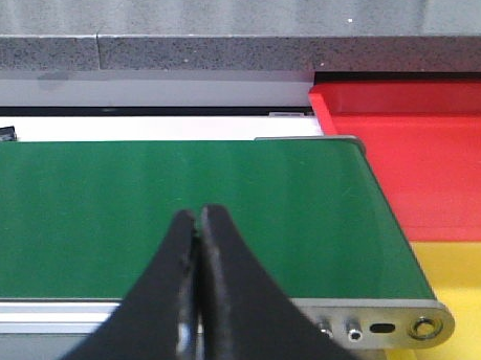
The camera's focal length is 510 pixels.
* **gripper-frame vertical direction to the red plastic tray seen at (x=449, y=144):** Down.
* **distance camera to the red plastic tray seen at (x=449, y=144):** 49.1 centimetres.
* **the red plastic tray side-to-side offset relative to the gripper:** 23.4 centimetres right.
